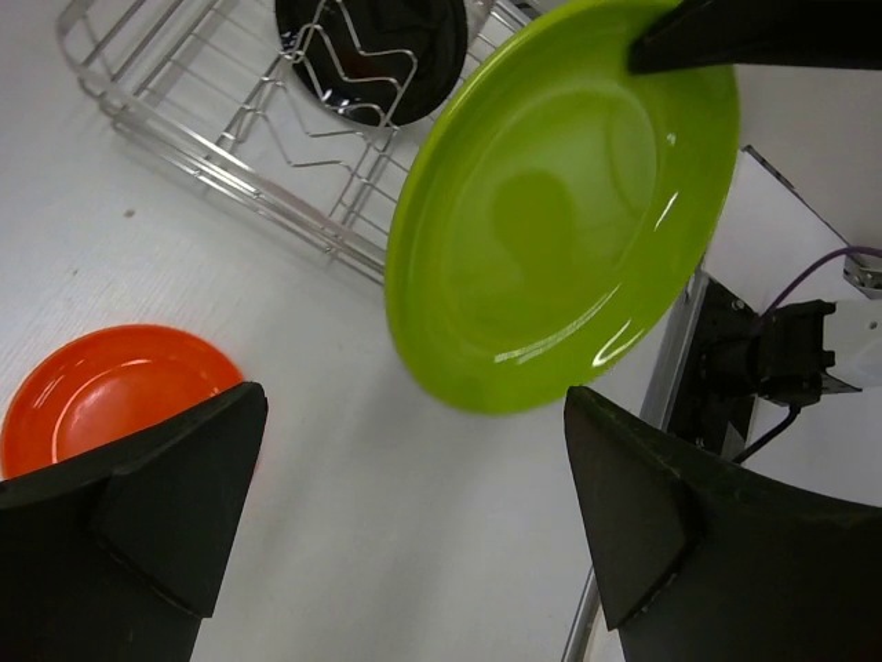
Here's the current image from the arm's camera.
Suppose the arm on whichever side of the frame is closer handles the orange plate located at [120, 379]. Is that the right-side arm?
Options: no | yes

no

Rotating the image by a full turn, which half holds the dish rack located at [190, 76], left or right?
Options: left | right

left

